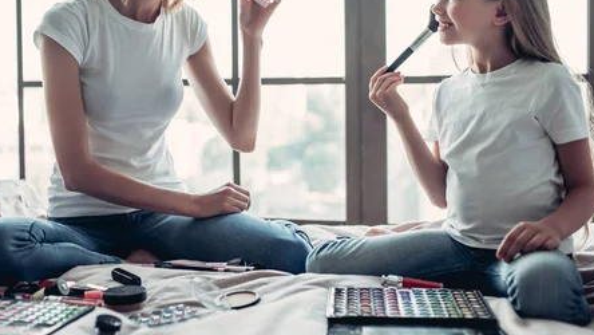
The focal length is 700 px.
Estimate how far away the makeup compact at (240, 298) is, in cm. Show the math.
Endpoints: (215, 303), (260, 296)
Real size ≈ 6.5 cm
Size in the image = √((260 − 215)² + (303 − 296)²) = 46 px
Depth = focal length × real size / size in the image = 700 × 6.5 / 46 = 98.9 cm
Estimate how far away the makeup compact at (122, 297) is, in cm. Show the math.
Endpoints: (102, 299), (147, 297)
Real size ≈ 6.3 cm
Size in the image = √((147 − 102)² + (299 − 297)²) = 45 px
Depth = focal length × real size / size in the image = 700 × 6.3 / 45 = 98.0 cm
